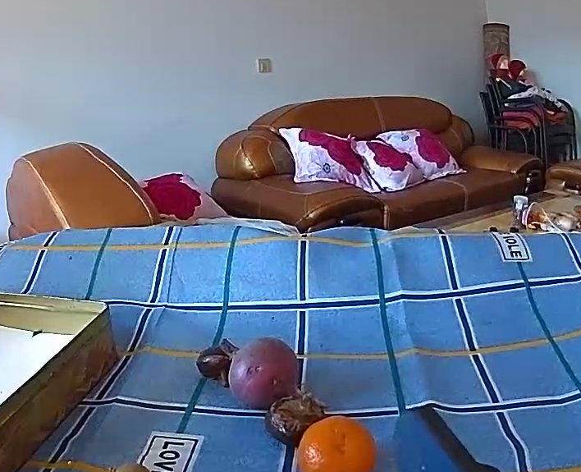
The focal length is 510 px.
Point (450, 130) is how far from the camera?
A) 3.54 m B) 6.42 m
A) 3.54 m
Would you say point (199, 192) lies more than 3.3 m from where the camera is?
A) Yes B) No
B) No
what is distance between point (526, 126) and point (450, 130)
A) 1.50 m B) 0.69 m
B) 0.69 m
